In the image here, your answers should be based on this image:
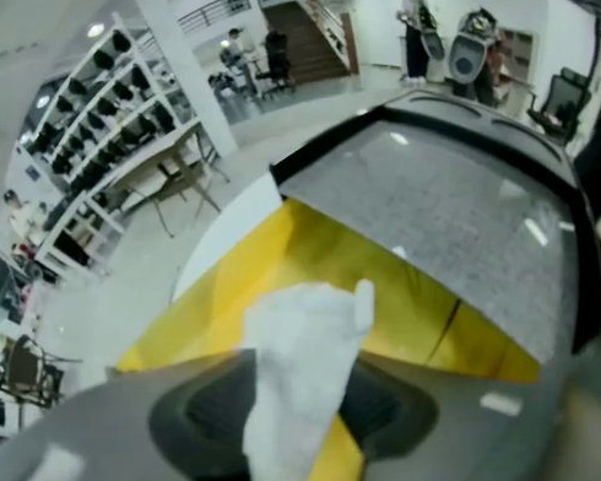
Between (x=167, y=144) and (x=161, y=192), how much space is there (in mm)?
492

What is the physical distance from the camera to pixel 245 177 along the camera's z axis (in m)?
1.682

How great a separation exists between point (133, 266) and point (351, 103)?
314.4cm

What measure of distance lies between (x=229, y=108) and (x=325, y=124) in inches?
46.41

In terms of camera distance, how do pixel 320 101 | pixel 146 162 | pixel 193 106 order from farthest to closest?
pixel 320 101 > pixel 193 106 > pixel 146 162

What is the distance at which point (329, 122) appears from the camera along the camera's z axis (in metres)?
2.216

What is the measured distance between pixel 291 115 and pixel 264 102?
376 millimetres

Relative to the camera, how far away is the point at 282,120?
7.191 feet

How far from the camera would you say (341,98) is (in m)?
2.130

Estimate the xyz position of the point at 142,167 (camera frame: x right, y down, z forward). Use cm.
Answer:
(-94.1, -46.6, 87.9)

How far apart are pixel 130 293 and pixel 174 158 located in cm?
112.5

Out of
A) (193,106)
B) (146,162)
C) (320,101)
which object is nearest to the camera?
(146,162)

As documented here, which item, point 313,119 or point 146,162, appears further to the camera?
point 313,119

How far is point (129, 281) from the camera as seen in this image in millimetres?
1221

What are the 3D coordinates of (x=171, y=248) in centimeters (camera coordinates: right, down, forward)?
(-105.9, 4.8, 132.1)

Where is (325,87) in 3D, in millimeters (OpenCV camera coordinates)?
(342, -2020, 2089)

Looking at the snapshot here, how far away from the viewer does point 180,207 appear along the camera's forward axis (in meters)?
1.684

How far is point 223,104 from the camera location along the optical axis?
73.56 inches

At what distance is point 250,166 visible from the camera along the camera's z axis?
180.6 cm

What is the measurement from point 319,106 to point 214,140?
1409 millimetres

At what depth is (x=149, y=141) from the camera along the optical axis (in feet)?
5.072

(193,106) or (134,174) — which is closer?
(134,174)

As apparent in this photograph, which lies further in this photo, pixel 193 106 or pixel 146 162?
pixel 193 106
